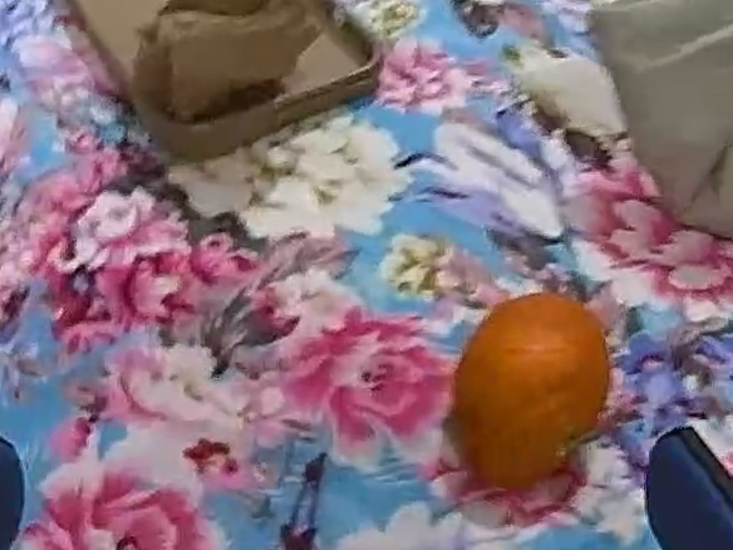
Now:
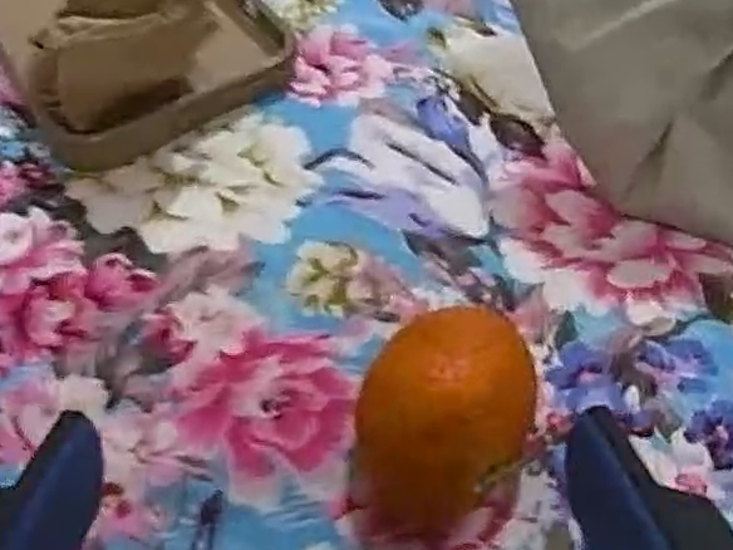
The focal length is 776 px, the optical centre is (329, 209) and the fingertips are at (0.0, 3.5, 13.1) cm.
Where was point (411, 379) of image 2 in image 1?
[502, 356]
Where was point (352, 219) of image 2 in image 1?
[439, 215]
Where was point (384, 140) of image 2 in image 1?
[467, 146]
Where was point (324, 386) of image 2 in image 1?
[418, 361]
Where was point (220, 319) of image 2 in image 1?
[320, 298]
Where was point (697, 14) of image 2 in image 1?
out of view
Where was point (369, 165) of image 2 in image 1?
[453, 167]
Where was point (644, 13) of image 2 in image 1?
[707, 44]
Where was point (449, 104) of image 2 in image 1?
[525, 118]
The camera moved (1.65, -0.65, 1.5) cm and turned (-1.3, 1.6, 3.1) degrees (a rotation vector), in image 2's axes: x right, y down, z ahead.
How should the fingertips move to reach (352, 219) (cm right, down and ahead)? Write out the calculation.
Same point in image 1: (439, 215)
Lens distortion: small
Without the rotation = (439, 215) rotated by (1.3, -1.6, -3.1) degrees = (417, 192)
Disparity in x = 417 - 352 = 65 px
Pixels from centre = 417 - 329 = 88 px
Depth = (focal length * move right - pixels from centre * move ahead) / disparity = (776 * 1.65 - 88 * 1.5) / 65 = (1280.4 - 132) / 65 = 1148.4 / 65 = 17.7 cm
Right of the camera = (x - centre x) * depth / focal length = (352 - 329) * 17.7 / 776 = 0.5 cm
Down from the camera = (y - centre y) * depth / focal length = (219 - 209) * 17.7 / 776 = 0.2 cm
Offset = (right, down, depth) - fingertips = (0.5, 0.2, 17.7) - (0.0, 3.5, 13.1) = (0.5, -3.3, 4.6) cm
Is that point where the fingertips would close? no
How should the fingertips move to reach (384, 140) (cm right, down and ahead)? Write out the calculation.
Same point in image 1: (467, 146)
Lens distortion: small
Without the rotation = (467, 146) rotated by (1.3, -1.6, -3.1) degrees = (441, 122)
Disparity in x = 441 - 384 = 57 px
Pixels from centre = 441 - 329 = 112 px
Depth = (focal length * move right - pixels from centre * move ahead) / disparity = (776 * 1.65 - 112 * 1.5) / 57 = (1280.4 - 168) / 57 = 1112.4 / 57 = 19.5 cm
Right of the camera = (x - centre x) * depth / focal length = (384 - 329) * 19.5 / 776 = 1.4 cm
Down from the camera = (y - centre y) * depth / focal length = (140 - 209) * 19.5 / 776 = -1.7 cm
Offset = (right, down, depth) - fingertips = (1.4, -1.7, 19.5) - (0.0, 3.5, 13.1) = (1.4, -5.2, 6.4) cm
Is that point where the fingertips would close? no
